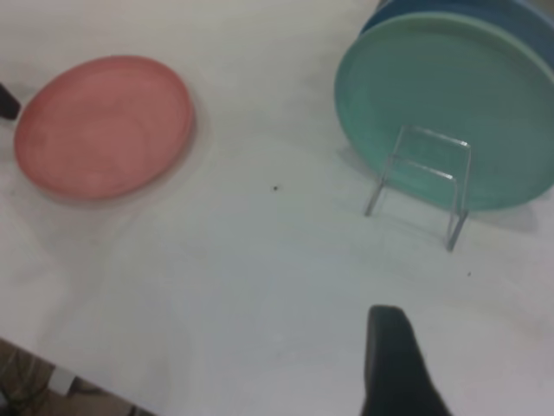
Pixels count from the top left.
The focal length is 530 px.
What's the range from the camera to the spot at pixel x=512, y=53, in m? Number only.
0.361
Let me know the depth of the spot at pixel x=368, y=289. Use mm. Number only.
481
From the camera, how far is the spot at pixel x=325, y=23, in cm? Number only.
67.2
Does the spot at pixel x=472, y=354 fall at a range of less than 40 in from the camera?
Yep.
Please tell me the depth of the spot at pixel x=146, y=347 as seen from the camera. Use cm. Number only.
47.7
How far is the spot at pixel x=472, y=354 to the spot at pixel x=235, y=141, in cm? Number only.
32.2
